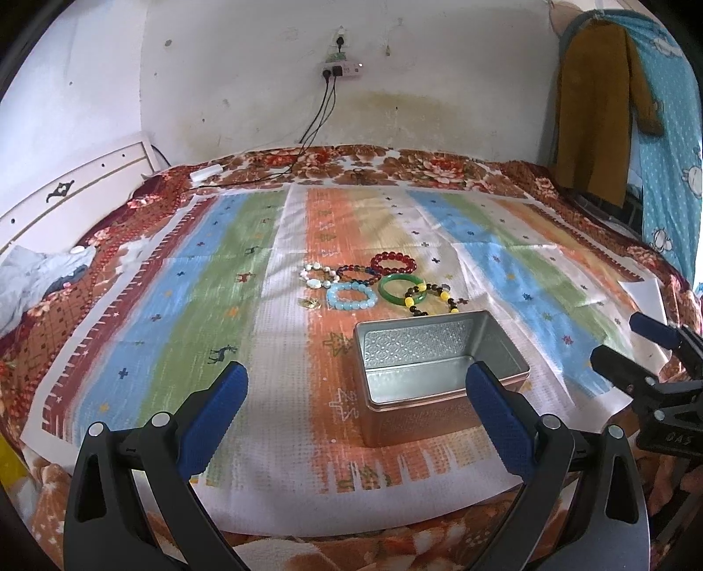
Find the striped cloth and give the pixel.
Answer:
(220, 272)

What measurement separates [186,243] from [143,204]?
1.573 feet

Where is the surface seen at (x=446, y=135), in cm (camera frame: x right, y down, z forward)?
(42.2, -72.6, 107.0)

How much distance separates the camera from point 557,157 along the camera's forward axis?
91.4 cm

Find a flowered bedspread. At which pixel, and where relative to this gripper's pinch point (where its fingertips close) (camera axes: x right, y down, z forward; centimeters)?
(431, 169), offset (30.8, -53.0, 87.4)

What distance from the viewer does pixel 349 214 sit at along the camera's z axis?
25.28 inches

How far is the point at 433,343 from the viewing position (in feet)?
0.881

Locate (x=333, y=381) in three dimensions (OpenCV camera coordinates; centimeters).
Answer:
(-2.4, 9.4, 26.5)

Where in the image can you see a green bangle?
(402, 289)

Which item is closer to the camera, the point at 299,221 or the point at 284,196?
the point at 299,221

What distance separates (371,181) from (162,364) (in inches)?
33.98

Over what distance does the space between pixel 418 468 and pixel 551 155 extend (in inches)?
66.00

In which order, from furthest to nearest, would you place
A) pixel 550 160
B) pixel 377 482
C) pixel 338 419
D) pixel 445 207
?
pixel 550 160
pixel 445 207
pixel 338 419
pixel 377 482

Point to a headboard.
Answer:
[66, 198]

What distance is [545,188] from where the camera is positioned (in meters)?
0.977

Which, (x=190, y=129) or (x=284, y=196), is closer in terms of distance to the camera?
(x=284, y=196)

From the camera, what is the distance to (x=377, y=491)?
6.73 inches

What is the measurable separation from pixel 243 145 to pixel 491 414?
4.222 ft

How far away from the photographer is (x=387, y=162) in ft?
3.344

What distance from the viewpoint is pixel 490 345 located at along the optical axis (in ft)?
0.822

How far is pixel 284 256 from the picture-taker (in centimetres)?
47.0
